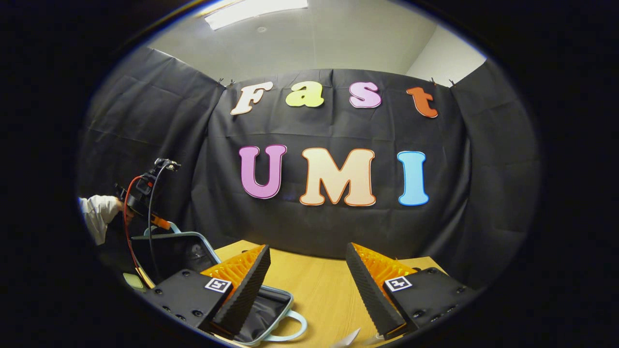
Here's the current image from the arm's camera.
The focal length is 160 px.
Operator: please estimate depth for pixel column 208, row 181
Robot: about 87.0 centimeters
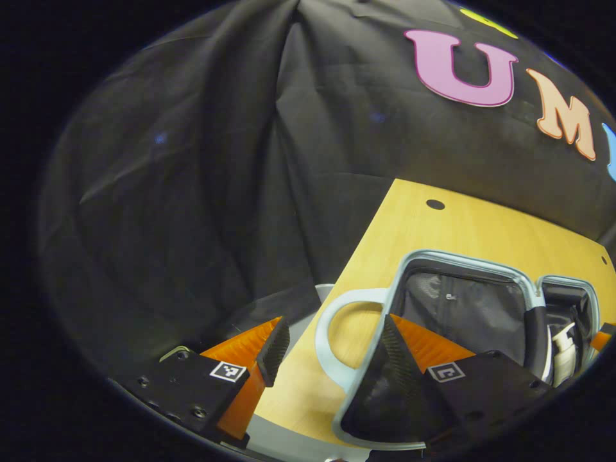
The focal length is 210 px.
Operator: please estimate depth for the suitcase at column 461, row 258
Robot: about 22.1 centimeters
